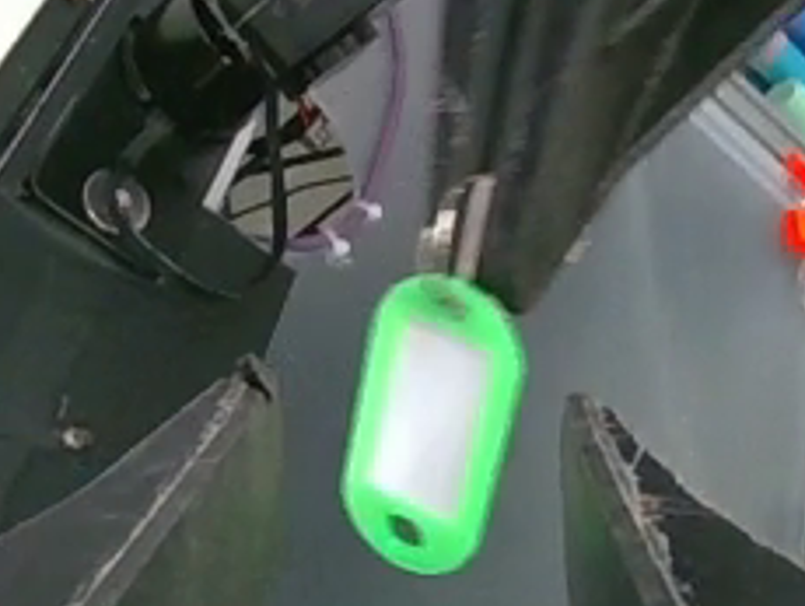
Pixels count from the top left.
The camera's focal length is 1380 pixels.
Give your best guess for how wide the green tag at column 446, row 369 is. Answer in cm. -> The green tag at column 446, row 369 is approximately 2.1 cm in width.
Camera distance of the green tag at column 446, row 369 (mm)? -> From the lens, the green tag at column 446, row 369 is about 184 mm away.
